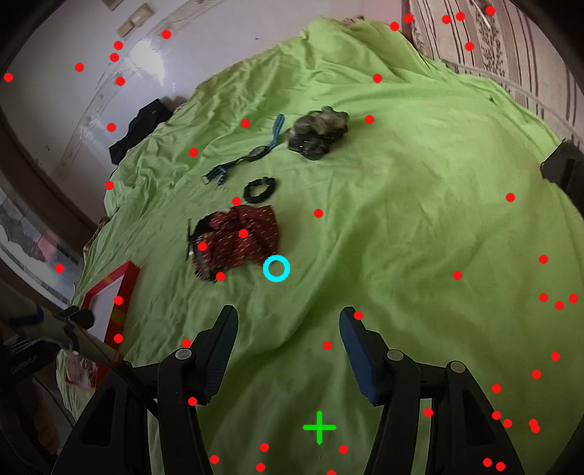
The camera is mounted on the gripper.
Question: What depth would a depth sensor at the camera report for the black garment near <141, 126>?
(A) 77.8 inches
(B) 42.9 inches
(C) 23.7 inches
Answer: (C)

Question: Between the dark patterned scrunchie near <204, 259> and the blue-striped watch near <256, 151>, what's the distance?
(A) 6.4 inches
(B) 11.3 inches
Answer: (B)

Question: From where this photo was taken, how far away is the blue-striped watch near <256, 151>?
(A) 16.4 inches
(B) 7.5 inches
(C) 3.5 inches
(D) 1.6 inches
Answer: (A)

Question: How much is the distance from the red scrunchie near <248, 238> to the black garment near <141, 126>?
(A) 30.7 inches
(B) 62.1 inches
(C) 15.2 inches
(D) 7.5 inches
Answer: (A)

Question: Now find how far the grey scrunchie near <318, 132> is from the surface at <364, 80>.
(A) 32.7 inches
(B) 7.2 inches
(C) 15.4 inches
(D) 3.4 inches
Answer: (B)

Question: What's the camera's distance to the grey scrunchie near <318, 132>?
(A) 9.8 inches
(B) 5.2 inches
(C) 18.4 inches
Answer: (A)

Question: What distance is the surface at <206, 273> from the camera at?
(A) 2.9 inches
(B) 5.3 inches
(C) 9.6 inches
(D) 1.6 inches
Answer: (C)

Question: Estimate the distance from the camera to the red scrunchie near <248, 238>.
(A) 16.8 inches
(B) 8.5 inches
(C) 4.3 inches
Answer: (B)

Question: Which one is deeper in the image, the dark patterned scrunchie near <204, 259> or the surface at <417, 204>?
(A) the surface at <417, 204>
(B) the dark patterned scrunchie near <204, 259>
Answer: (B)

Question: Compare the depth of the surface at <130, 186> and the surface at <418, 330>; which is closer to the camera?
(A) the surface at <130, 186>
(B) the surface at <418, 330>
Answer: (B)

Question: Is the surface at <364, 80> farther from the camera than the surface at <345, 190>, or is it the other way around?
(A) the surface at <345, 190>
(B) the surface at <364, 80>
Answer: (B)

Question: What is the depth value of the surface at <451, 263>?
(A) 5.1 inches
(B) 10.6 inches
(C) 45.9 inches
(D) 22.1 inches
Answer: (A)

